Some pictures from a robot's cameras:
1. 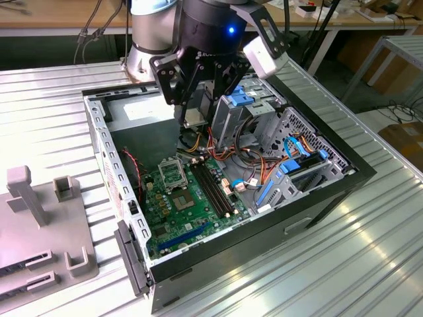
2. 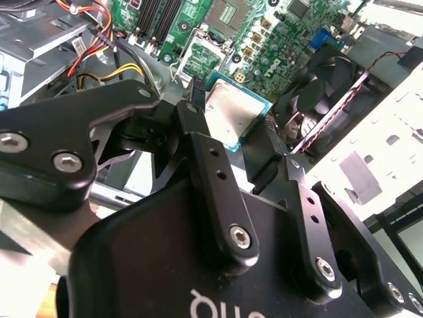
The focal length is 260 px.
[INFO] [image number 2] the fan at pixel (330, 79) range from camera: 24.9 centimetres
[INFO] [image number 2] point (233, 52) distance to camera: 32.5 centimetres
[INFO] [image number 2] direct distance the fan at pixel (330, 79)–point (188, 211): 23.1 centimetres
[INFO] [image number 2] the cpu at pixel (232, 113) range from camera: 15.1 centimetres
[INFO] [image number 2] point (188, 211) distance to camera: 7.6 centimetres
